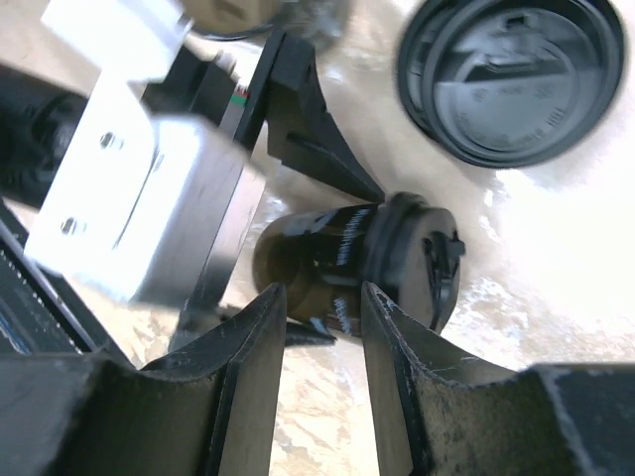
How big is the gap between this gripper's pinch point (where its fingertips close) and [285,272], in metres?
0.065

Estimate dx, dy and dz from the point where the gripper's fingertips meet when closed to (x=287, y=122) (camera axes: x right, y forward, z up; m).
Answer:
(-0.016, 0.030, 0.074)

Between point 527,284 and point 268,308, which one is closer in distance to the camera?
point 268,308

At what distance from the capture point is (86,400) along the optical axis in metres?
0.033

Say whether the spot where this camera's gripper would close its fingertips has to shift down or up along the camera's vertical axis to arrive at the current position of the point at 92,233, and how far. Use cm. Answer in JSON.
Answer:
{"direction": "up", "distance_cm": 2.0}

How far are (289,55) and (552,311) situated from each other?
0.209 meters

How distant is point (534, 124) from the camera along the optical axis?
201 millimetres

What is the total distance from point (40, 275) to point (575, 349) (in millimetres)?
465

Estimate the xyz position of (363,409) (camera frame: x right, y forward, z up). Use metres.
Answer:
(0.029, 0.291, -0.123)

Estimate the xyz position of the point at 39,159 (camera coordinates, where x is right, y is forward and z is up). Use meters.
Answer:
(-0.110, 0.148, 0.033)

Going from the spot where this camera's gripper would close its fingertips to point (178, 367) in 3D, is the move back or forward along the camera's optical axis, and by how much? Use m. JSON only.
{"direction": "back", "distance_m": 0.079}

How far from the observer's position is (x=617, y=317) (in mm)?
225

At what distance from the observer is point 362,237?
18.1cm

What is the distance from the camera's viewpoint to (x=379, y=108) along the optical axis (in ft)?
0.818

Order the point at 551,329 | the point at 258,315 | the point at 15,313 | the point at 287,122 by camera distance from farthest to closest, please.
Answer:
the point at 15,313 > the point at 551,329 > the point at 287,122 > the point at 258,315

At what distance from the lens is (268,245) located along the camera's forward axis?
0.746 feet

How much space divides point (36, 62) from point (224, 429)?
0.410 metres

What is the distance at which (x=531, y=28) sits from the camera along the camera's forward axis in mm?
200

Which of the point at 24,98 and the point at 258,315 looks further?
the point at 24,98

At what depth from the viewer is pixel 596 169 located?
8.50 inches

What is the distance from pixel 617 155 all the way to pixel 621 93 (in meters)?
0.032

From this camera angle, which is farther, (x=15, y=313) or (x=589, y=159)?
(x=15, y=313)

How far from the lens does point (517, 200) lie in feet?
0.761

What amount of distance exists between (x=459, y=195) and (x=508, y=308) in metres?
0.077

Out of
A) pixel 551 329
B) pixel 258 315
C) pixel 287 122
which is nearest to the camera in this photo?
pixel 258 315

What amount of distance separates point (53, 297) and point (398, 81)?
0.382 m

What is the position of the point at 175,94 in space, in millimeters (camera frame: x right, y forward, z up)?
(-54, 139, 53)
